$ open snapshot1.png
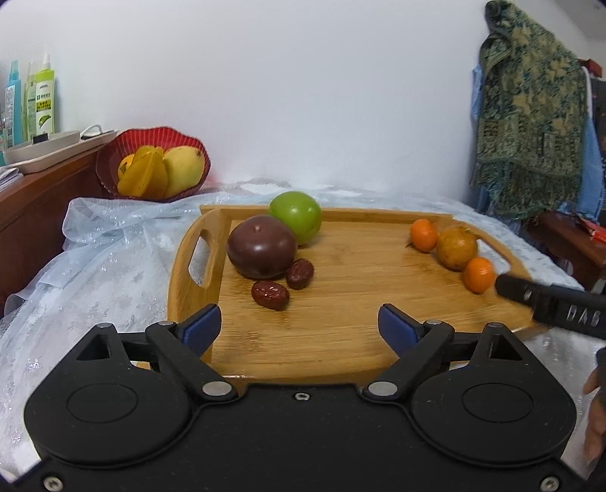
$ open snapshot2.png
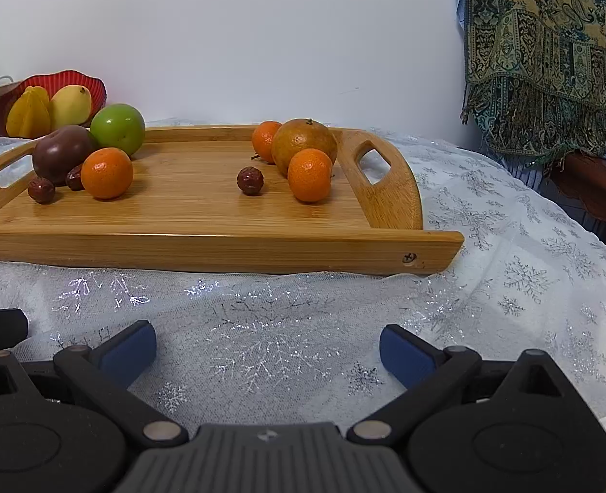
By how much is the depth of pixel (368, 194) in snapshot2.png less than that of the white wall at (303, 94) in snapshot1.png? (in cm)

32.0 cm

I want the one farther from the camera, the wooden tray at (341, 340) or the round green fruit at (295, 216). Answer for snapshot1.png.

the round green fruit

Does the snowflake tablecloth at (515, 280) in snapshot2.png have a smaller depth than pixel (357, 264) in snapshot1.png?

yes

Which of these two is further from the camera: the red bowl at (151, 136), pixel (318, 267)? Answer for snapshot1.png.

the red bowl at (151, 136)

